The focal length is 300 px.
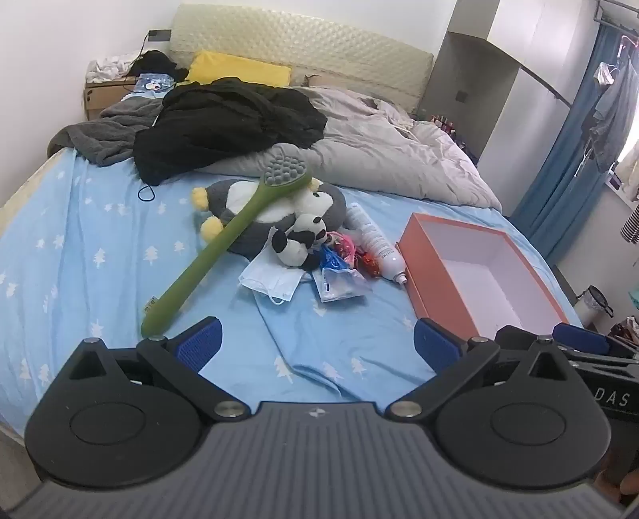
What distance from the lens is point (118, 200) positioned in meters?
0.587

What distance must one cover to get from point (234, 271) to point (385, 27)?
80.42 inches

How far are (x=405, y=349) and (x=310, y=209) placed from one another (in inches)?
12.80

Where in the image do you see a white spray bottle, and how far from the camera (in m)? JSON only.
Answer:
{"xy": [380, 244], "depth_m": 0.636}

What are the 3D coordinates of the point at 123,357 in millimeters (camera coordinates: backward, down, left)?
(-77, 34, 63)

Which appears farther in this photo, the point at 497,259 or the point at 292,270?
the point at 497,259

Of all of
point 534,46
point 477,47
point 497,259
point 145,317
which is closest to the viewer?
point 145,317

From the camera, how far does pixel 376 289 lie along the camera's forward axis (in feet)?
1.953

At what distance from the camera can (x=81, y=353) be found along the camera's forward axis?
0.069 m

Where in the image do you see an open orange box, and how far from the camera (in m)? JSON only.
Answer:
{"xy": [479, 272], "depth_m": 0.732}

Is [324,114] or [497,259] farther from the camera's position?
[324,114]

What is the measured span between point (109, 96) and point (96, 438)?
2042 millimetres

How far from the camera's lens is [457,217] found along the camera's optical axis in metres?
0.928

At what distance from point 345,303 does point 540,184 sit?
2.483 m

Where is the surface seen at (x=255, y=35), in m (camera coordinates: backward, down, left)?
(-1.556, -1.408, 0.414)

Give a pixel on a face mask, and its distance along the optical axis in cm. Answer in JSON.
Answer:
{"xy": [272, 282], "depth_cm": 50.3}

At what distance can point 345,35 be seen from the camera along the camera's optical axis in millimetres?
1632

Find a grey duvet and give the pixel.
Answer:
(399, 152)

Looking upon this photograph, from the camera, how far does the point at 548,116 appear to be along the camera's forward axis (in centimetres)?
165.5

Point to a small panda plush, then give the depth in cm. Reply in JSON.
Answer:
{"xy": [298, 242], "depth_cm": 54.5}

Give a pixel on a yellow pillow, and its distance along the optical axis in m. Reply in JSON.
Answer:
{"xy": [240, 70], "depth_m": 1.551}

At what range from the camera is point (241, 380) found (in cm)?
38.4

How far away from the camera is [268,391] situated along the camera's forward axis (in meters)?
0.382
